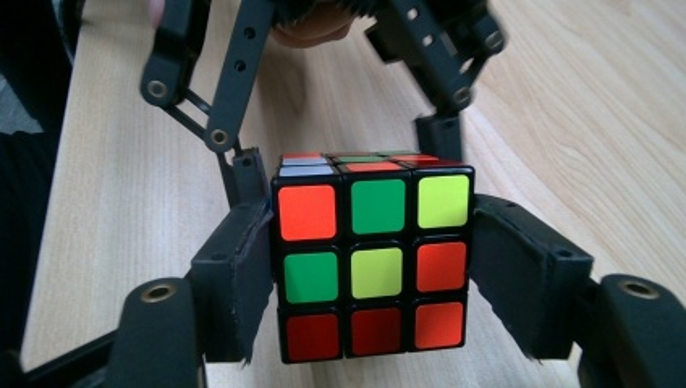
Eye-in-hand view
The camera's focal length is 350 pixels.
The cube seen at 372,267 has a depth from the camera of 8.5 cm.
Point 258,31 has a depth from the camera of 10.5 cm.
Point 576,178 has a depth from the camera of 19.9 cm.
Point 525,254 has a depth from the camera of 7.1 cm.
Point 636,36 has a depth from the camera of 27.6 cm.
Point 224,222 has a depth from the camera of 7.9 cm.
